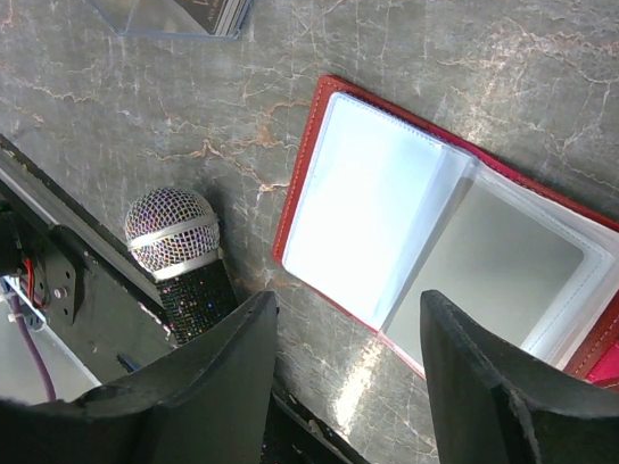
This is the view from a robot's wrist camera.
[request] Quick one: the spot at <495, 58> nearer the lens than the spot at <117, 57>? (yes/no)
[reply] yes
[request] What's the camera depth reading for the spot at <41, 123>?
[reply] 0.409 metres
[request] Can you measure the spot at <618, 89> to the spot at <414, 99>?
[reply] 0.076 metres
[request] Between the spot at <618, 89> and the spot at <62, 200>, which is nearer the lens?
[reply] the spot at <618, 89>
